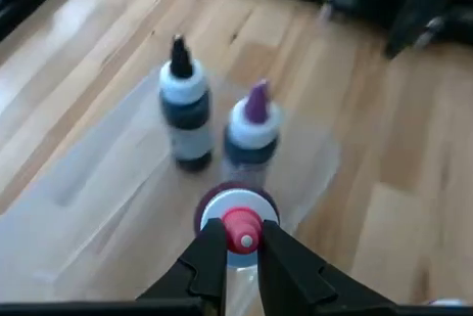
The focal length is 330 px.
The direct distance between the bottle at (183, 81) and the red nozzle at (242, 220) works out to 12.8 centimetres.
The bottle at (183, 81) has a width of 3.2 centimetres.
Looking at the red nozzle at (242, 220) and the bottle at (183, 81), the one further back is the bottle.
